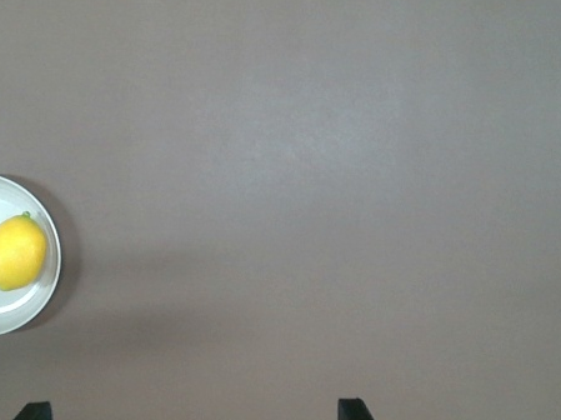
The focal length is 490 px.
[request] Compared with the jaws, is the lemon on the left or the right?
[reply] It's left for the lemon.
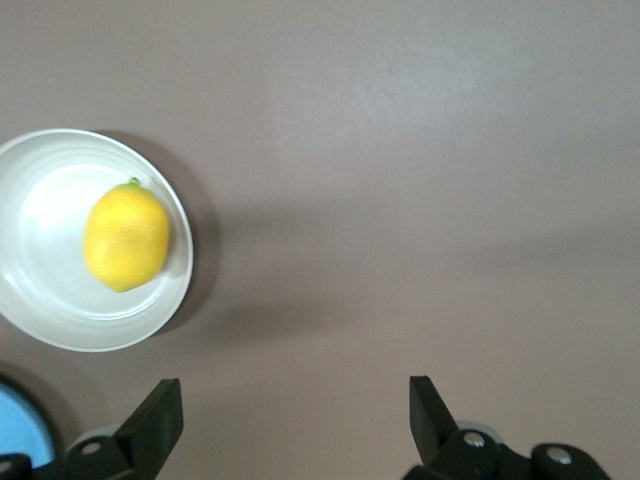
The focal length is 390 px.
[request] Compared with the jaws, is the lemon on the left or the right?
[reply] It's left for the lemon.
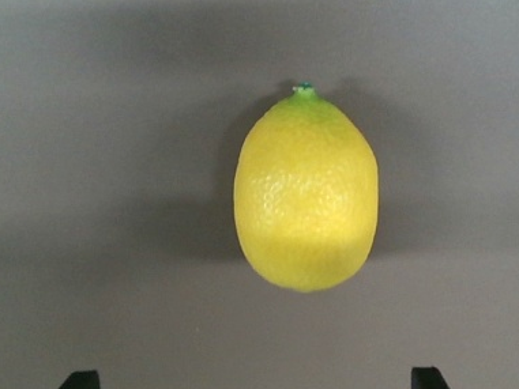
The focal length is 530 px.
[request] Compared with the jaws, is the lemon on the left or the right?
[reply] It's right for the lemon.
